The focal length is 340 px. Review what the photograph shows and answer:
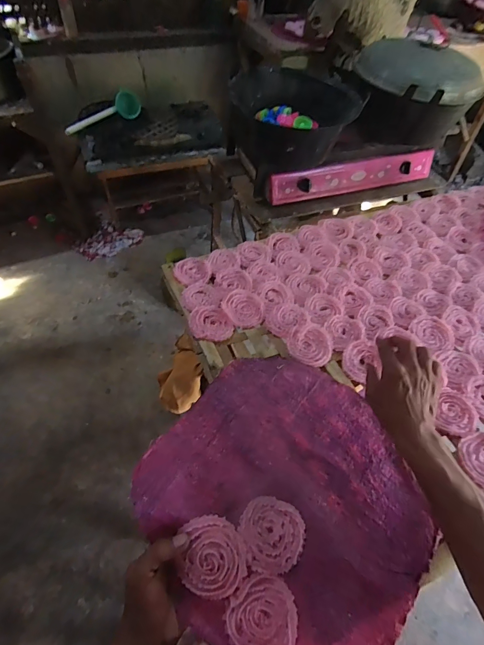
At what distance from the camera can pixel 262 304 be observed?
0.622 m

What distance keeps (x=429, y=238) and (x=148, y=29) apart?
1.750 metres

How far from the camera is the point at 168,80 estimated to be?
1.807 meters

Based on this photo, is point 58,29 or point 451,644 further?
point 58,29

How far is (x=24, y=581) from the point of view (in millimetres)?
1055

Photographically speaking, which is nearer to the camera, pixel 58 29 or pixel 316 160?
pixel 316 160

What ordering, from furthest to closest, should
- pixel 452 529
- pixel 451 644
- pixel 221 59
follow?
pixel 221 59
pixel 451 644
pixel 452 529

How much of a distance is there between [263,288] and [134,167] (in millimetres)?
1327

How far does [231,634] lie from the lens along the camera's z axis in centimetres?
35.0

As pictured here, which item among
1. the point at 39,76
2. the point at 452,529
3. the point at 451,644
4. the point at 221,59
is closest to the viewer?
the point at 452,529

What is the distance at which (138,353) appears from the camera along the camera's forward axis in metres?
1.522

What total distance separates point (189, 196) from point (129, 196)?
1.216 ft

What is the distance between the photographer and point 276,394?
0.518 meters

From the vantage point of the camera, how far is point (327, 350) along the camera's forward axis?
56.5 centimetres

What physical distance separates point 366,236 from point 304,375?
0.381 meters

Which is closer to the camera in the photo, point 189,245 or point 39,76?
point 39,76

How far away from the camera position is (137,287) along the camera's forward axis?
5.752 feet

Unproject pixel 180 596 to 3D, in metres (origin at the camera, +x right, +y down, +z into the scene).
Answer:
(-0.068, 0.305, 0.378)

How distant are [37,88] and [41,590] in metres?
1.933

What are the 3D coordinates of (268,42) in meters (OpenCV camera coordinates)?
(0.112, -1.192, 1.449)

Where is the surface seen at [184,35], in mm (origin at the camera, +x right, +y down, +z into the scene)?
(-287, -1436, 1700)

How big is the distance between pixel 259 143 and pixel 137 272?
3.240ft

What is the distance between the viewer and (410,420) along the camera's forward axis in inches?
16.14
